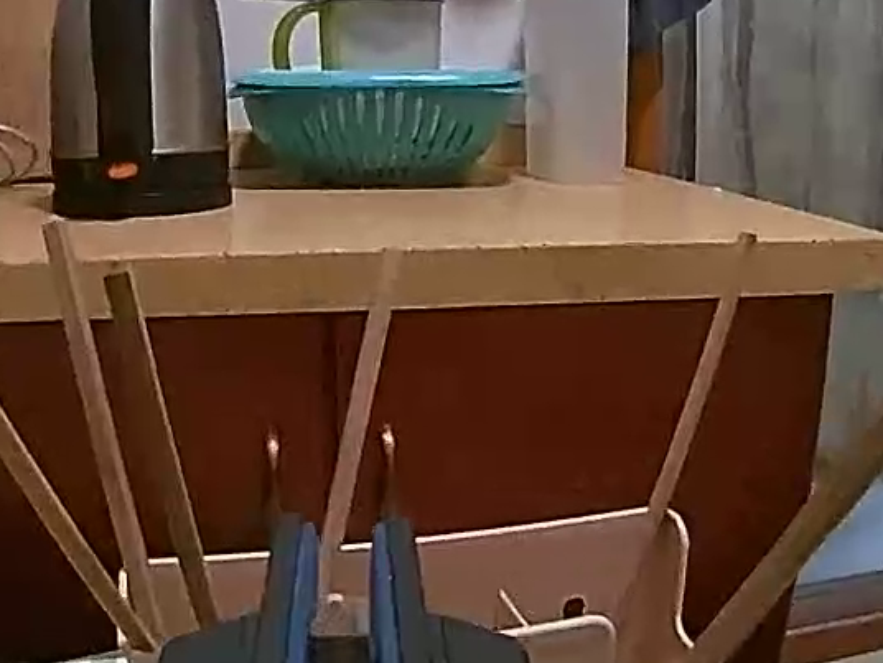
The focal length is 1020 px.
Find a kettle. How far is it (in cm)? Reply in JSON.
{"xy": [140, 56], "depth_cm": 72.8}
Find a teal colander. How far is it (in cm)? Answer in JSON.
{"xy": [331, 124], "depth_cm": 90.3}
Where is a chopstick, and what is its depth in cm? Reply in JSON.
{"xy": [20, 467], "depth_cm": 22.5}
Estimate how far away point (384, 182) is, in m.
0.94
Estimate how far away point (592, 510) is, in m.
0.69
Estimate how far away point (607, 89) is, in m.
0.96
